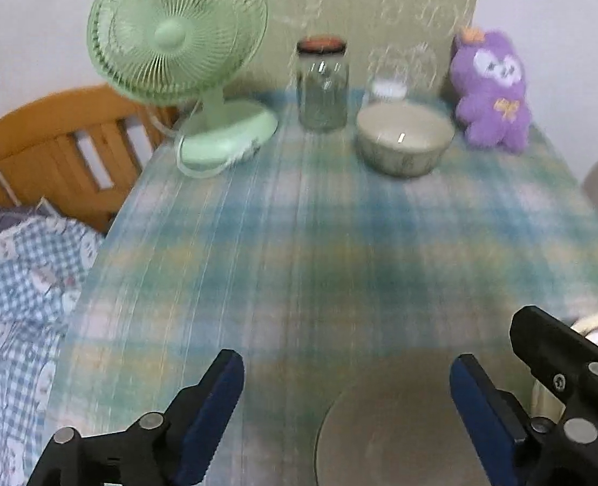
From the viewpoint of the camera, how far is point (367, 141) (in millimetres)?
368

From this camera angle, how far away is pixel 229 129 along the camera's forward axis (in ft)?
1.590

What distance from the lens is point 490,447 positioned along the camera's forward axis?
64mm

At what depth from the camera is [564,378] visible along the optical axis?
0.061 m

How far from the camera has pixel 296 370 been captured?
265 mm

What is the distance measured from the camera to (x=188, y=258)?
1.162ft

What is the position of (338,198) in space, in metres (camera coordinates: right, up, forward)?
(0.047, 0.053, 0.394)

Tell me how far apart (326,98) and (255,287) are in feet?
0.939

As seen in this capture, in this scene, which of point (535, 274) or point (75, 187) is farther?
point (75, 187)

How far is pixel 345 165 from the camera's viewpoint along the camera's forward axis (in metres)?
0.436

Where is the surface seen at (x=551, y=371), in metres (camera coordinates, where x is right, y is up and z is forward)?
(0.070, -0.036, 0.068)

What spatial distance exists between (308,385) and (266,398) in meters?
0.037

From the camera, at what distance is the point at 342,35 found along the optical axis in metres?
0.486

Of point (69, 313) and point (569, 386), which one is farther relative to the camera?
point (69, 313)

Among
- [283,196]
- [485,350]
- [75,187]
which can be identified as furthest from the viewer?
[75,187]

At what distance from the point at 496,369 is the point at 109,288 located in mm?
411

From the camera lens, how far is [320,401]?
0.246 metres

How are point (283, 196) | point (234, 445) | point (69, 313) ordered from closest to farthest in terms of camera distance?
point (234, 445), point (283, 196), point (69, 313)

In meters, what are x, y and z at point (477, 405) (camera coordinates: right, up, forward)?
(0.051, -0.047, 0.078)

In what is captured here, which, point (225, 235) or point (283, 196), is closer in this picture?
point (225, 235)

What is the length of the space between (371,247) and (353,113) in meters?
0.289

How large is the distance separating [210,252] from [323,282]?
0.130 meters

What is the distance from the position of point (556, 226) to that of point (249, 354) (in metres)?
0.404
